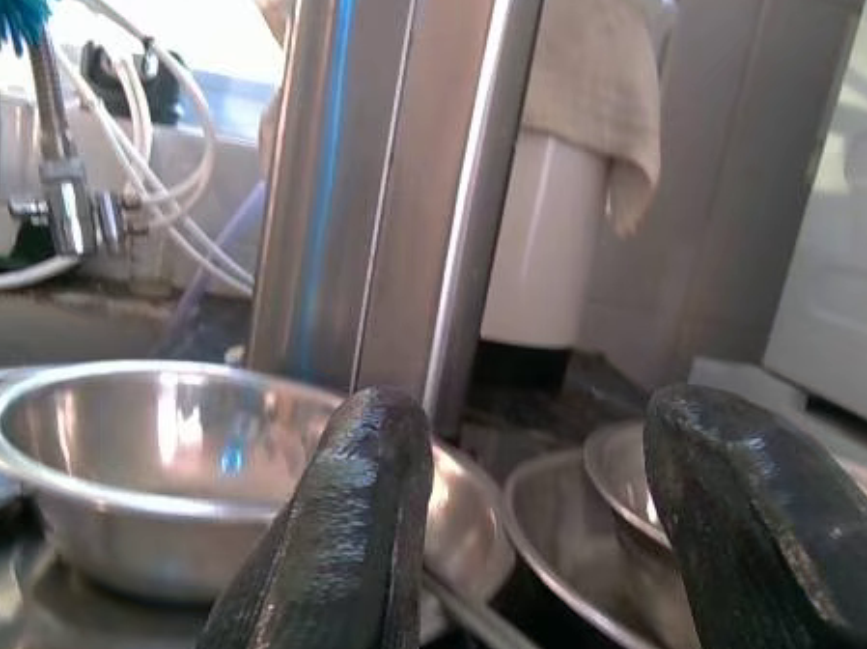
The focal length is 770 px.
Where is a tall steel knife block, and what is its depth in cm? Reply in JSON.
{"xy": [419, 0], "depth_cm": 32.9}
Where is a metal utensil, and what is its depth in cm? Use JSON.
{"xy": [508, 640], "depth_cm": 18.2}
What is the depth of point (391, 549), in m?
0.065
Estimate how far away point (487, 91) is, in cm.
34.0
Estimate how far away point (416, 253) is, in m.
0.350
